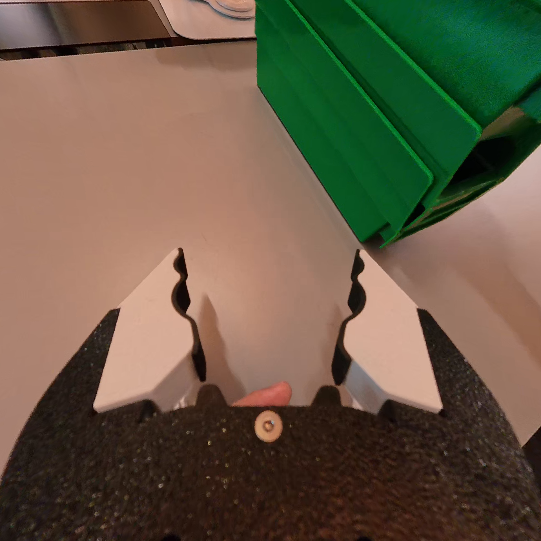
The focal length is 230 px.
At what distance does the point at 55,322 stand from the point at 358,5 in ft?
1.007

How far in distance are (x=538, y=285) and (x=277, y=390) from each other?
0.322 metres

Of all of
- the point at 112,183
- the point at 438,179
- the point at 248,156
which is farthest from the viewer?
the point at 248,156

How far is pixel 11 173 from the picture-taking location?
209 millimetres

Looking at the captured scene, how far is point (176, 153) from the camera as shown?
248 mm

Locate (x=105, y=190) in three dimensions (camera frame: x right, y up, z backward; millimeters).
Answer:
(-159, 77, -219)

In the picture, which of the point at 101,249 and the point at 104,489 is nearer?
the point at 104,489

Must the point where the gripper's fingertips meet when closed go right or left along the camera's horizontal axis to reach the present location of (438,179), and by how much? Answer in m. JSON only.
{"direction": "right", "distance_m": 0.105}

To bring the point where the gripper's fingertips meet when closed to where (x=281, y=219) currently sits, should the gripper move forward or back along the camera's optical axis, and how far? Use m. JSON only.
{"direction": "forward", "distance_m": 0.087}

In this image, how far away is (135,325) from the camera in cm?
7.9

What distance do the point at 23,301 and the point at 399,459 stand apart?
0.250m

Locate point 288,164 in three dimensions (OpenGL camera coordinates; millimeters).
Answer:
(22, 126, -269)

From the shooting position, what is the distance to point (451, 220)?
10.88 inches

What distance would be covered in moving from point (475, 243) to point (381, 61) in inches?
9.31

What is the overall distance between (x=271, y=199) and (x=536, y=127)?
196 millimetres

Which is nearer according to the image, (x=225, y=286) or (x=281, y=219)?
(x=225, y=286)

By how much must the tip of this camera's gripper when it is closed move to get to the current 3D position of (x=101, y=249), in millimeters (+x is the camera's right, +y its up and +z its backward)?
(-148, 4, -45)

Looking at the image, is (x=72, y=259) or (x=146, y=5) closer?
(x=72, y=259)

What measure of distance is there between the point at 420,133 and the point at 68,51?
0.421m

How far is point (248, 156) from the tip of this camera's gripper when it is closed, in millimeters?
164

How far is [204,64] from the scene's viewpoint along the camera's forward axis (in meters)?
0.310

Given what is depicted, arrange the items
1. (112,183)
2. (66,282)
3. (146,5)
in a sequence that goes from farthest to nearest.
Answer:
(146,5), (112,183), (66,282)

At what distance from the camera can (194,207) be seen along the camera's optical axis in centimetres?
22.8

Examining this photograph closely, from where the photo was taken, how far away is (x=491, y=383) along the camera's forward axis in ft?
0.687

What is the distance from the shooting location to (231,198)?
239mm

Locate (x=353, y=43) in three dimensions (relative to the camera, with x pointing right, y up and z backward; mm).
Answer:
(57, 157, -157)

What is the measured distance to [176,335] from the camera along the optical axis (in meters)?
0.076
